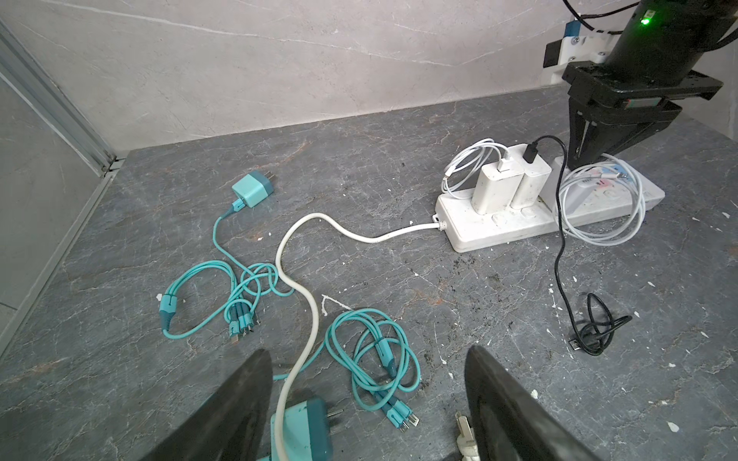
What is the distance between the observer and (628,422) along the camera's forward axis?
22.9 centimetres

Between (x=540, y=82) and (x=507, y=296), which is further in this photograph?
(x=540, y=82)

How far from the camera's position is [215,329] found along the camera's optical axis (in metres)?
0.293

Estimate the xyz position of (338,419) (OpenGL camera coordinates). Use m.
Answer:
(-0.028, -0.174, -0.239)

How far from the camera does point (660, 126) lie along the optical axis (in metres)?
0.247

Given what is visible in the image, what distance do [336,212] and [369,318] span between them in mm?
164

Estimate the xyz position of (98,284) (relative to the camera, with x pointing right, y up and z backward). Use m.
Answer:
(-0.350, -0.078, -0.334)

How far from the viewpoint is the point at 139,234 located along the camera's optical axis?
1.253 ft

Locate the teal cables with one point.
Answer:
(386, 354)

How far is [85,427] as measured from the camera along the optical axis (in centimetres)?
24.1

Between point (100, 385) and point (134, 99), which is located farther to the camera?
point (134, 99)

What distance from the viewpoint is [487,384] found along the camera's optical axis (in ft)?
0.259

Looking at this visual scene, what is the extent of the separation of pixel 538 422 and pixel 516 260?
310 millimetres

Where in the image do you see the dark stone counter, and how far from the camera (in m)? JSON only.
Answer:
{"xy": [399, 131], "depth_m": 0.515}

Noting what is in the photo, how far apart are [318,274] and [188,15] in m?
0.443

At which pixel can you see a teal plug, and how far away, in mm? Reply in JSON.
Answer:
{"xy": [308, 427], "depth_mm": 213}

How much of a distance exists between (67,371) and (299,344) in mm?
242

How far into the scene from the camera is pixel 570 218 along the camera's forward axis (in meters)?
0.347

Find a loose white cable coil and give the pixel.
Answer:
(599,223)

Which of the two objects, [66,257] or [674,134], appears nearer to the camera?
[66,257]

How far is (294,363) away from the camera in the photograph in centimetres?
27.0
